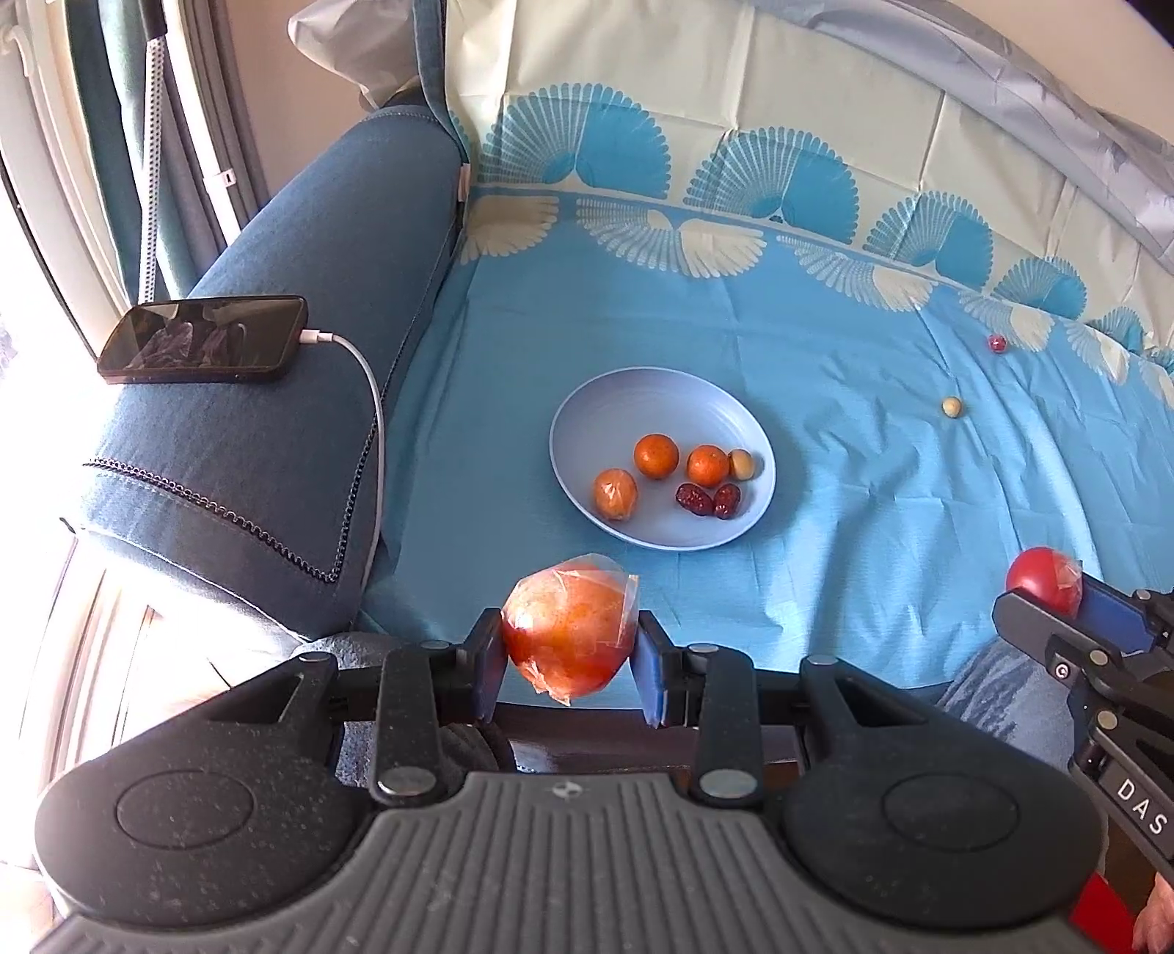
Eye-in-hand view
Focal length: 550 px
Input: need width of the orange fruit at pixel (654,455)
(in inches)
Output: It's about 1.5 inches across.
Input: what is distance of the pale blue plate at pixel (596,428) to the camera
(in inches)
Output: The camera is 18.9 inches from the pale blue plate at pixel (596,428).
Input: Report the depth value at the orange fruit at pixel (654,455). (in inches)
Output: Looks like 17.5 inches.
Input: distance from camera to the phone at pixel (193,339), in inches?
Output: Roughly 11.7 inches.
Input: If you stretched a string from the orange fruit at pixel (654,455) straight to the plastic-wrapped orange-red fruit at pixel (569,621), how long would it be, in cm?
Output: It comes to 32.5 centimeters.
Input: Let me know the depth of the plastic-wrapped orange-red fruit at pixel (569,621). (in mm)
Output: Roughly 134 millimeters from the viewpoint.
